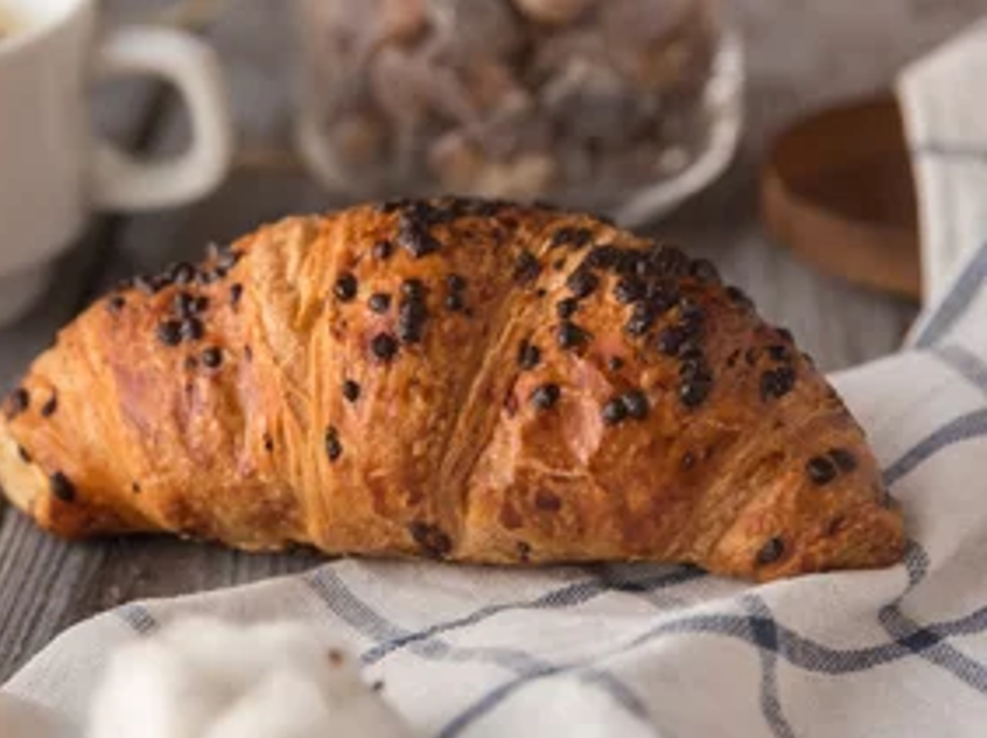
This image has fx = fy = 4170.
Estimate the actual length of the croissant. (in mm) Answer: 125
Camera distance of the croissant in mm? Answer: 619
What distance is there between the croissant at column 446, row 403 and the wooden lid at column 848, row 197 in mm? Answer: 181
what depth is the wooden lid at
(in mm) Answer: 770
